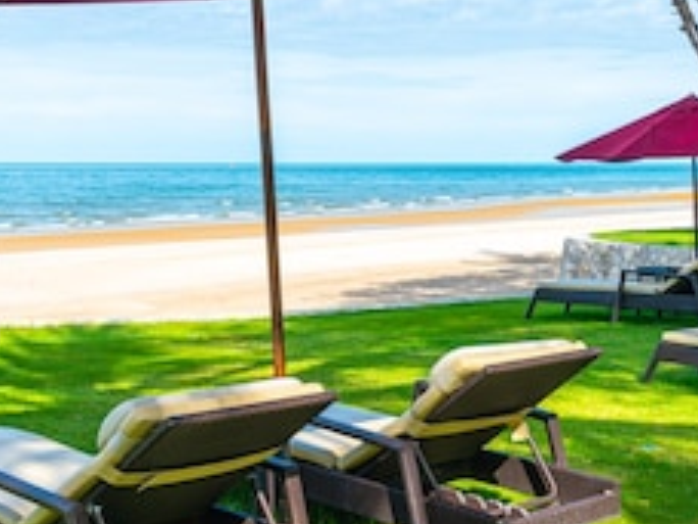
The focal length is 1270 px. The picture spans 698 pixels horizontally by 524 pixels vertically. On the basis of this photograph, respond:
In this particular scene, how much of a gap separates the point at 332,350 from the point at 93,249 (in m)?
17.5

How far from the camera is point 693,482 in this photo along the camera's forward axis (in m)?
5.82

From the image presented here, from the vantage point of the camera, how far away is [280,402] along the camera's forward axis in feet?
12.1

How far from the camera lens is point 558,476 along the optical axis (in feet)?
15.9

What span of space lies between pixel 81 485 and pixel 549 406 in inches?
172

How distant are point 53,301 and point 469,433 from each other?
11.3 metres

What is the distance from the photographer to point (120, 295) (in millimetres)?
15703

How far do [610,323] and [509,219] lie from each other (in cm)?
3203

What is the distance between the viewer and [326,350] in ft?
33.1

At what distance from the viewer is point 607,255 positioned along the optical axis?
15.8m

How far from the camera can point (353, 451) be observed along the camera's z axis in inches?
187

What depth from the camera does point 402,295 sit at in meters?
15.3

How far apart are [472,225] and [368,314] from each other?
77.0 feet

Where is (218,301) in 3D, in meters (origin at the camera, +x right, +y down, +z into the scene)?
(-1.49, 0.44, 14.41)

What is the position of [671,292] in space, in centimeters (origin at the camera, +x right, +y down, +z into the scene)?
(294, 26, 1195)

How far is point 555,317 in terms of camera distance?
1227cm

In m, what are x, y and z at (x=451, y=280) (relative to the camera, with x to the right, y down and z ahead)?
(1.35, 0.23, 17.16)

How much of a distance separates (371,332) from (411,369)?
243cm
